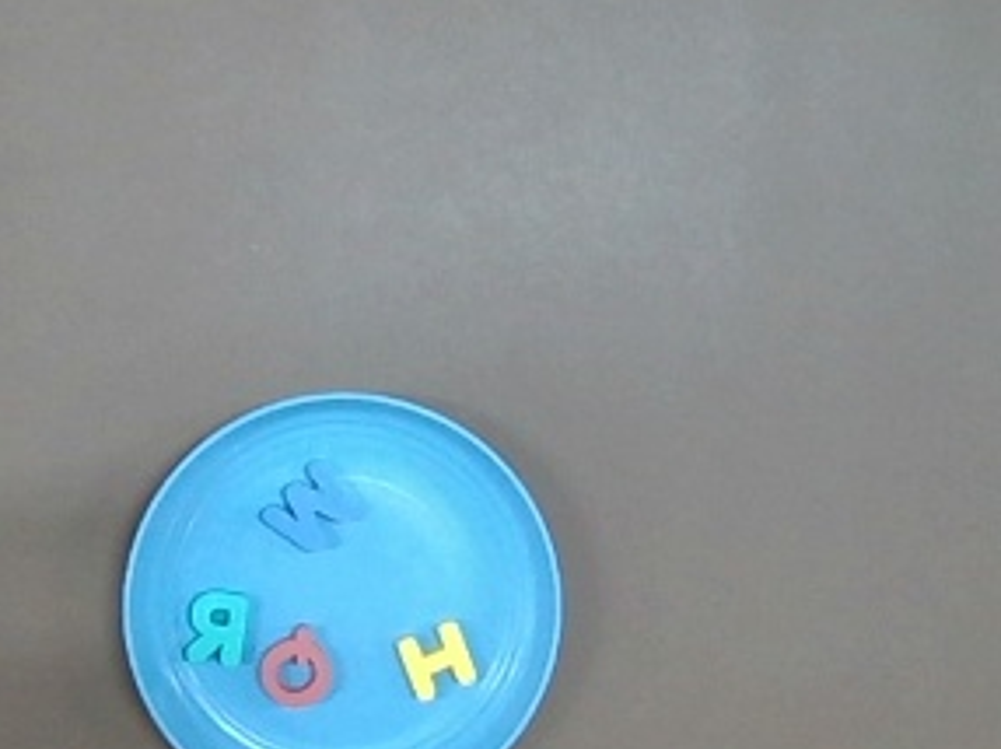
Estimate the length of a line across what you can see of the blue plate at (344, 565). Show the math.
Real span ≈ 19.7 cm
Edge pixels: (124, 609), (561, 609)
Span in the image = 561 − 124 = 437 px
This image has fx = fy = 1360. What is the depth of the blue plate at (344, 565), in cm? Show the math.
Depth = focal length × real span / span in the image = 1360 × 19.7 / 437 = 61.3 cm
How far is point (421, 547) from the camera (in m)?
0.62
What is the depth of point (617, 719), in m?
0.64
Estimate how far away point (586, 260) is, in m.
0.62
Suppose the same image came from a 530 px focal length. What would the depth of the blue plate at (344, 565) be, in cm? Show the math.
Depth = focal length × real span / span in the image = 530 × 19.7 / 437 = 23.9 cm
